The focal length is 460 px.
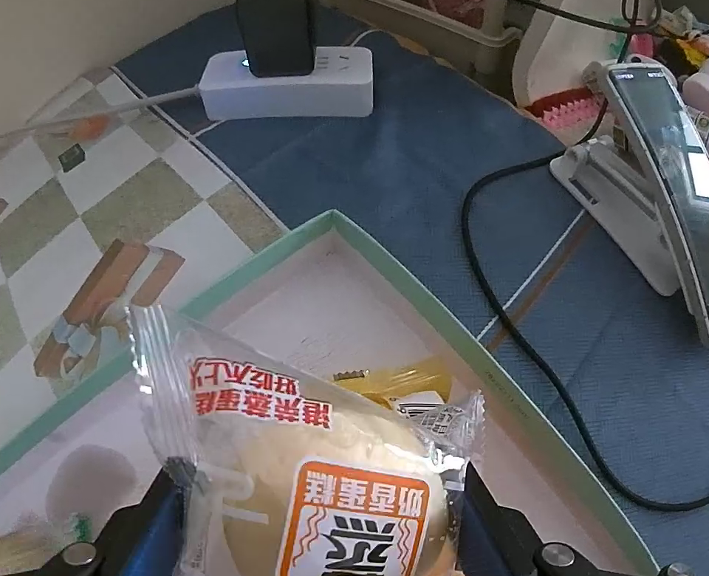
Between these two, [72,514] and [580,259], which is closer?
[72,514]

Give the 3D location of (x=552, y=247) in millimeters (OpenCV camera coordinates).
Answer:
(112, -25, 241)

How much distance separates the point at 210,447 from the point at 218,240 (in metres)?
0.177

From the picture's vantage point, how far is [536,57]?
271mm

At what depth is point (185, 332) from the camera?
93 millimetres

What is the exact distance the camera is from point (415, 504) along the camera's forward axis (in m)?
0.086

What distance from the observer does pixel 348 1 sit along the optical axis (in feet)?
1.330

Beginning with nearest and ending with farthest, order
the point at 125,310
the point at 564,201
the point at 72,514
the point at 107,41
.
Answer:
1. the point at 72,514
2. the point at 125,310
3. the point at 564,201
4. the point at 107,41

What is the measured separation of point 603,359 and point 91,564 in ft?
0.758

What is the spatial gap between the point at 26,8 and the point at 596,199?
0.456 metres

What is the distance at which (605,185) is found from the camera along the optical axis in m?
0.257

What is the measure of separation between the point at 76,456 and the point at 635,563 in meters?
0.266

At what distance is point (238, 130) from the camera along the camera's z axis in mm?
288

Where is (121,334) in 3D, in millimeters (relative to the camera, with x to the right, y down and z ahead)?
(-122, 22, 216)

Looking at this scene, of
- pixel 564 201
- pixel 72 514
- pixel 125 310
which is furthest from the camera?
pixel 564 201

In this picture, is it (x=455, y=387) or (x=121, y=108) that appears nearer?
(x=455, y=387)

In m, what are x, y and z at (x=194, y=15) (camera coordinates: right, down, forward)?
(-0.153, -0.284, 0.384)

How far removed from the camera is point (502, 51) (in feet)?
1.144

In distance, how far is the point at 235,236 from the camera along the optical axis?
9.57 inches

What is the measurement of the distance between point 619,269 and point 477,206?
0.305ft

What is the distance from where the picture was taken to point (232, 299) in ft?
0.677

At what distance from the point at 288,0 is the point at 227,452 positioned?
0.241 meters

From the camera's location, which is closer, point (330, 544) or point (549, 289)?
point (330, 544)
